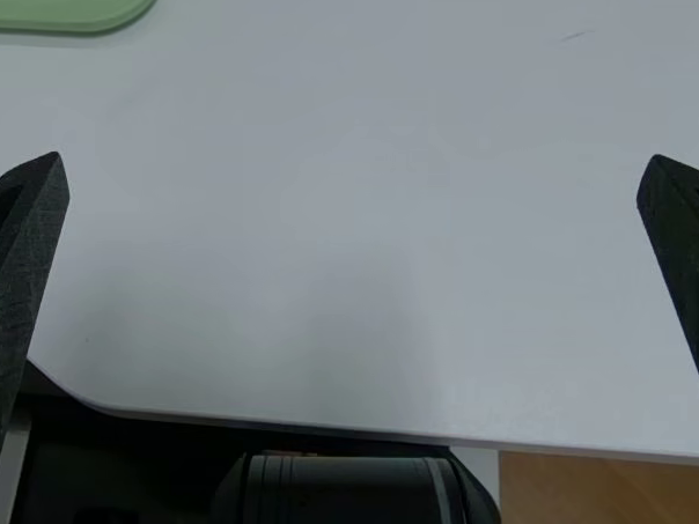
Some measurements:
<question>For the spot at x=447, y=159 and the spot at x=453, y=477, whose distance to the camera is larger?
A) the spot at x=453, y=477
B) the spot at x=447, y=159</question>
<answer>B</answer>
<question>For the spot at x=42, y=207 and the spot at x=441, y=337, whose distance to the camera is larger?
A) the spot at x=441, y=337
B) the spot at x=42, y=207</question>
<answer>A</answer>
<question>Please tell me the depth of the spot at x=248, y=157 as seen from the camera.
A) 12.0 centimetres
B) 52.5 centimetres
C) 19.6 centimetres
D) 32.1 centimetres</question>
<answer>D</answer>
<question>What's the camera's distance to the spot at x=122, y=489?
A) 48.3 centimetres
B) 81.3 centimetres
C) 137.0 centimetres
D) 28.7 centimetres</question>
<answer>D</answer>
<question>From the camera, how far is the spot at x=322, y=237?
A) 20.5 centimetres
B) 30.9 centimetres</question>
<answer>B</answer>
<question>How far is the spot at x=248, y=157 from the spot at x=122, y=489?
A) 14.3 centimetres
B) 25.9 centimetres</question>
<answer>A</answer>
